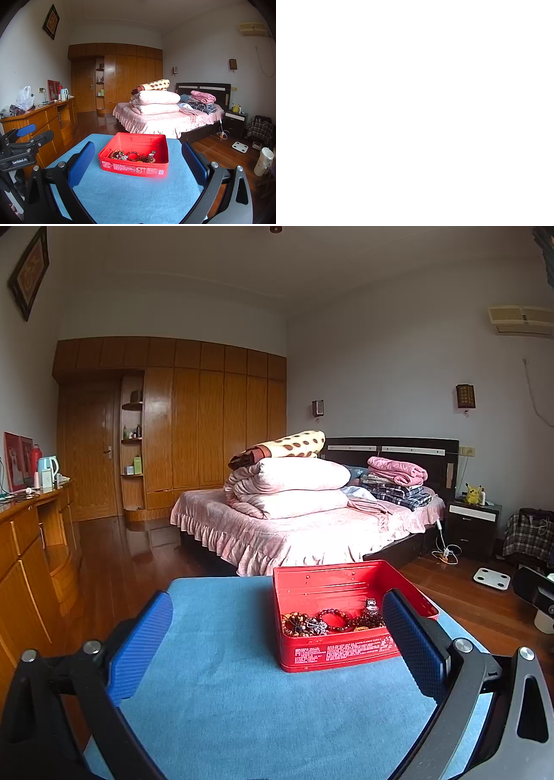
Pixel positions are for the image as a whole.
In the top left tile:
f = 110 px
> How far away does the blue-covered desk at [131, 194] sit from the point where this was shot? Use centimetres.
24.4 centimetres
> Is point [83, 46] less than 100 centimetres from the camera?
no
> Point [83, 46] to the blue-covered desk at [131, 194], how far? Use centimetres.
399.9 centimetres
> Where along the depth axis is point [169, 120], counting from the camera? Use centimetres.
121.8 centimetres
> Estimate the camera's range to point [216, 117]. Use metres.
1.605 metres
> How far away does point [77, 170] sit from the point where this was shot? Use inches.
2.5 inches
